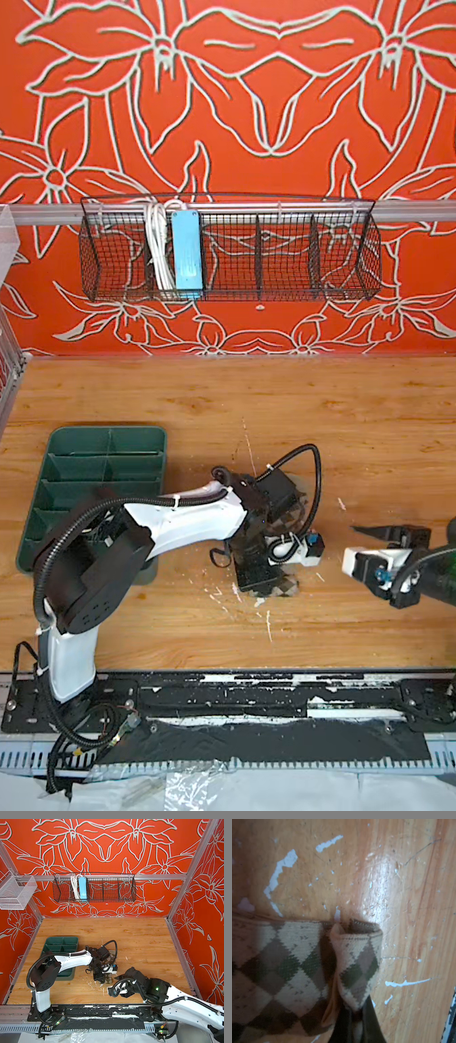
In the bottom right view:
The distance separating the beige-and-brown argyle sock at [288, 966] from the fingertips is 5 cm.
